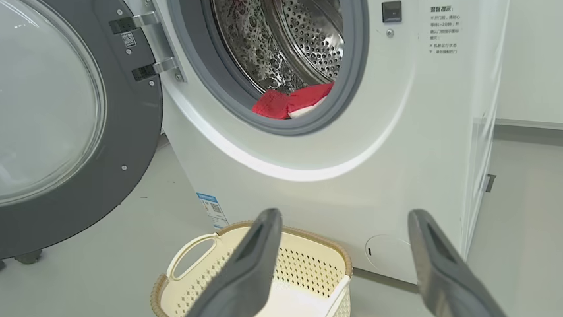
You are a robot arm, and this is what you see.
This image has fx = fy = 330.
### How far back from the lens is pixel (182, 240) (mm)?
801

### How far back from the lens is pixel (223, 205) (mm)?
685

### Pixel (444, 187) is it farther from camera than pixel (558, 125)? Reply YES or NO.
NO

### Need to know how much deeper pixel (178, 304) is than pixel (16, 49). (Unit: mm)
67

